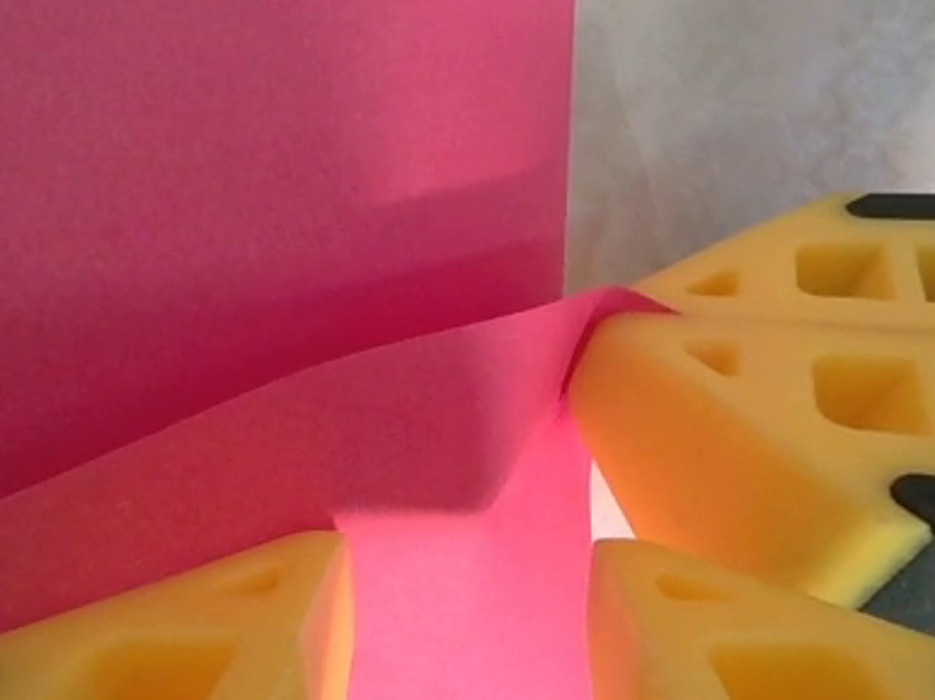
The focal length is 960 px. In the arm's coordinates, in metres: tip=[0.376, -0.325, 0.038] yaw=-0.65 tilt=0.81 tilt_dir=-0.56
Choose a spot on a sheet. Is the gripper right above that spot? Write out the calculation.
Sheet: pixel (141, 8)
Spot straight below the gripper: (397, 529)
Offset right in the image ≈ -0.017 m
Offset up in the image ≈ 0.056 m
Image right, in the arm's axes = (cos(yaw), sin(yaw)) = (cos(-0.65), sin(-0.65)) = (0.796, -0.605)
Image up, in the arm's axes = (-sin(yaw), cos(yaw)) = (0.605, 0.796)
Move = offset right * image right + offset up * image up = -0.017 * (0.796, -0.605) + 0.056 * (0.605, 0.796) = (0.020, 0.055) m
New position = tip + move = (0.376, -0.325) + (0.020, 0.055) = (0.396, -0.270) m
Distance to move = sqrt(0.020^2 + 0.055^2) = 0.059 m
Lined up (within 0.02 m)? 0.059 >= 0.02, so no
